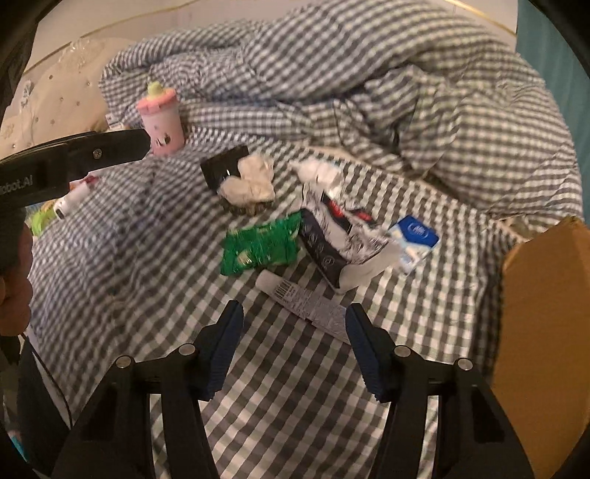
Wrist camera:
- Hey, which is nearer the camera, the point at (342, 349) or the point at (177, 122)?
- The point at (342, 349)
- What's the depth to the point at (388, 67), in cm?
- 23.1 cm
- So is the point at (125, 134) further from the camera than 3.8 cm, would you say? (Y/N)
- Y
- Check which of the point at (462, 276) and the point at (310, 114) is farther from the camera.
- The point at (310, 114)
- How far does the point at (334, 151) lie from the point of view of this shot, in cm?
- 38.5 cm
